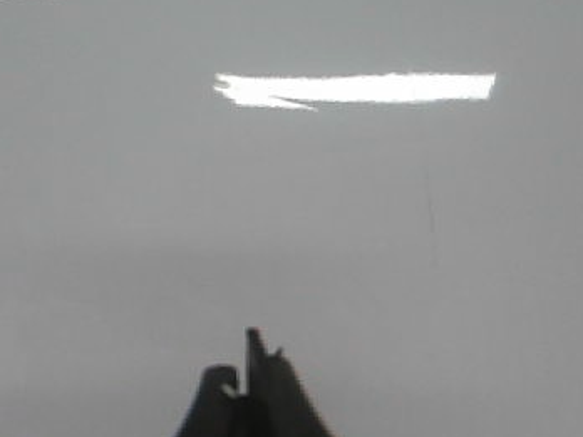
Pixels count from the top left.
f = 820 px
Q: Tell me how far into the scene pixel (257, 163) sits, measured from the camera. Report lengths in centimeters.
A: 35.0
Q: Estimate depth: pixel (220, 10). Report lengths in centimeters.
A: 34.7
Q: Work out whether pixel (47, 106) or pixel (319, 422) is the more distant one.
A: pixel (47, 106)
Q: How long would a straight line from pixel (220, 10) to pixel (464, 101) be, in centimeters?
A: 10.9
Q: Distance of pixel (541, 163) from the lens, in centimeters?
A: 35.0
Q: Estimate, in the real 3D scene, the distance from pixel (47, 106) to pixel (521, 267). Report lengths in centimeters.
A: 21.2
